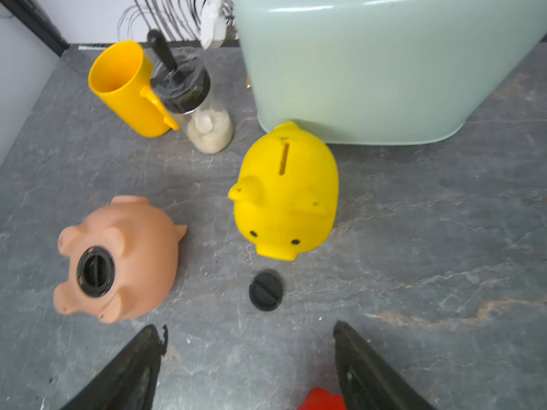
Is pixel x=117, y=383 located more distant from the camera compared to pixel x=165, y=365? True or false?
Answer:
false
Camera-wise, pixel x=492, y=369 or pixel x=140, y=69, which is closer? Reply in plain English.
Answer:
Pixel x=492, y=369 is the nearer one.
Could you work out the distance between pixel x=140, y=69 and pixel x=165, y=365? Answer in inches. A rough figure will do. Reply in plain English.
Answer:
My estimate is 13 in.
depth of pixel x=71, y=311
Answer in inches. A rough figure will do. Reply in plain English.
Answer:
7 in, roughly.
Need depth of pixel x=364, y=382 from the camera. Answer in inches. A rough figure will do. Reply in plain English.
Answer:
Roughly 3 in.
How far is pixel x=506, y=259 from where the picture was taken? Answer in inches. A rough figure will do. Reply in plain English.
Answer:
10 in or so.
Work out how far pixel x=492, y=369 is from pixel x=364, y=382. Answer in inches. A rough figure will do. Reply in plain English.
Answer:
About 9 in.
